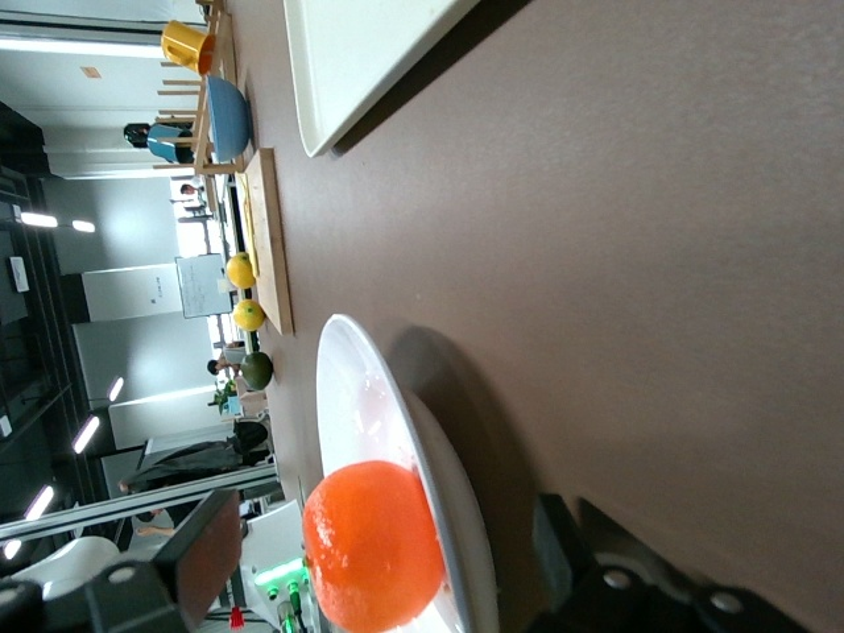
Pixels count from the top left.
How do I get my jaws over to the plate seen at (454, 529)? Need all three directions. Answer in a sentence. You'd move 1.9 cm to the right, 0.2 cm down and 1.3 cm back.
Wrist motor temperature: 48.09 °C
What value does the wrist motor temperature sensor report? 48.09 °C
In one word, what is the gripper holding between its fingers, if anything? Nothing
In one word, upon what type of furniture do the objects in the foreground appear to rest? Table
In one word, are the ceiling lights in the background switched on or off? On
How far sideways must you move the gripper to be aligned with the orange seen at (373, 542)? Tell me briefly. It comes to 1.0 cm to the left.
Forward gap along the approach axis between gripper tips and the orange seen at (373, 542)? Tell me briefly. Close to 3.8 cm.
